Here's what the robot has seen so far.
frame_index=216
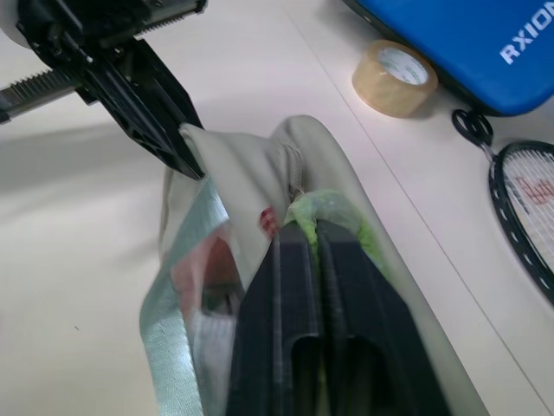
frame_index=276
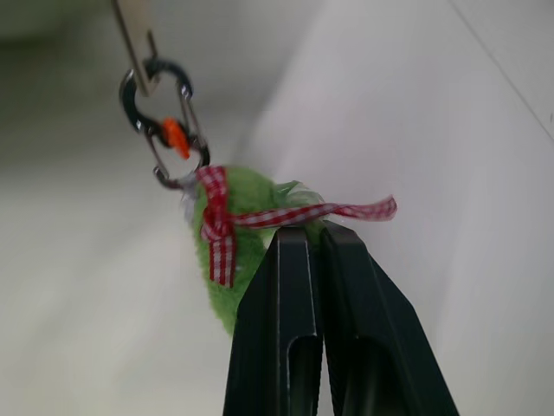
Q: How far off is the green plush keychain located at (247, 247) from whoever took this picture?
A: 0.10 m
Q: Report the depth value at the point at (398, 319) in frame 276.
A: 0.06 m
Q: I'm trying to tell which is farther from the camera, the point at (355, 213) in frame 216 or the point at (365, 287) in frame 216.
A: The point at (355, 213) in frame 216
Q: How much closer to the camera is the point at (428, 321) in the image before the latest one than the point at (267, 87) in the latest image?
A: 0.07 m
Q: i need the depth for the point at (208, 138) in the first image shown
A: 0.14 m
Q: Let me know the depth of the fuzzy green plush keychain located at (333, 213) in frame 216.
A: 0.10 m
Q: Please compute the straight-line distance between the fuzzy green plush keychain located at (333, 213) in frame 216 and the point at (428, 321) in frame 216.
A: 0.04 m
